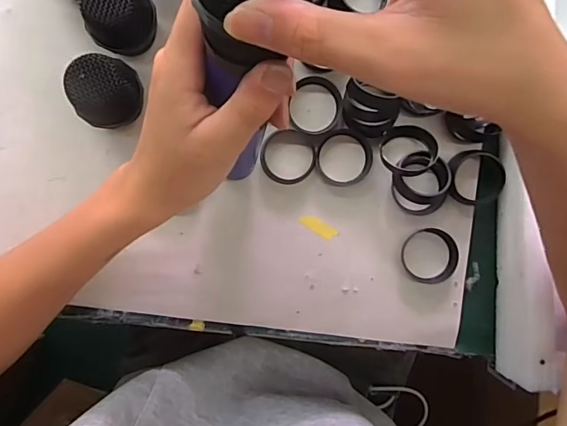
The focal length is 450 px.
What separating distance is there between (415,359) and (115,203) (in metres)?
0.470

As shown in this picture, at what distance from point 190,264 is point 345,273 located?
0.124 m

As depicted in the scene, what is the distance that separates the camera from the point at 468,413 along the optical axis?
1.804 ft

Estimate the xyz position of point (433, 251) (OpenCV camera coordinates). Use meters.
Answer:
(0.122, 0.031, 0.366)

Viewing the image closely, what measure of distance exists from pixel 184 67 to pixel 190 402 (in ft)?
0.920

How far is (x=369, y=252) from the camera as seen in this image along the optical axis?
0.365 metres

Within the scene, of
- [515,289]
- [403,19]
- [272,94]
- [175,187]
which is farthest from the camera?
[515,289]

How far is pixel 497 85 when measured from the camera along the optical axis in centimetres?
17.1

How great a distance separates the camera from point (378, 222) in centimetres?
36.5

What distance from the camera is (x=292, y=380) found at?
47.8cm

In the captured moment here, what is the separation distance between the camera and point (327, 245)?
1.191 feet

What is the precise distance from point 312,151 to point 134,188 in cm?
14.7

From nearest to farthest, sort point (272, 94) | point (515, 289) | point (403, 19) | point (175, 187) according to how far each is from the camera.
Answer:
point (403, 19)
point (272, 94)
point (175, 187)
point (515, 289)

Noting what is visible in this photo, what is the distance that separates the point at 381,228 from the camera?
0.365 m

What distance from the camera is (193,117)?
228 mm

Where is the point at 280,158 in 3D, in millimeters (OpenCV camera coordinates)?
(-2, -42, 351)

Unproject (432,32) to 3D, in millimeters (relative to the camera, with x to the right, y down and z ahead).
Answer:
(52, -63, 158)

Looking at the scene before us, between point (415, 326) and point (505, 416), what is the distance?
0.828 ft

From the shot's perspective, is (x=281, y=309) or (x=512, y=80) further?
(x=281, y=309)

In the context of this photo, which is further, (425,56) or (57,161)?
(57,161)

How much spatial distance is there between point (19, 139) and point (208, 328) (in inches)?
8.08

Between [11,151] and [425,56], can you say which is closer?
[425,56]

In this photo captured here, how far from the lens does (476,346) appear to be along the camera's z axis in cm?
37.3
